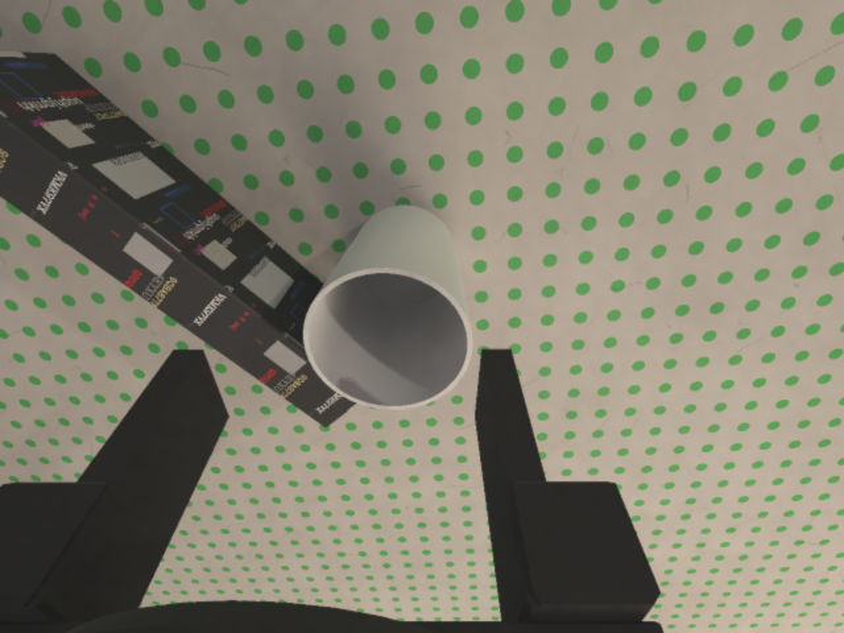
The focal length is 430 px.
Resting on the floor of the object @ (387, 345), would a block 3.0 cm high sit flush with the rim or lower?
yep
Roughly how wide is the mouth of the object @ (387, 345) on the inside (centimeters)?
4.9
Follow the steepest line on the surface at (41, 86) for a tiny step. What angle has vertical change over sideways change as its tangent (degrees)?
90
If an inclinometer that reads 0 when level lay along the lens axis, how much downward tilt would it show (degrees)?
60
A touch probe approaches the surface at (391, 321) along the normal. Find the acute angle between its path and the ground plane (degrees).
3
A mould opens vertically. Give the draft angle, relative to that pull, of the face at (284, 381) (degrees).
90
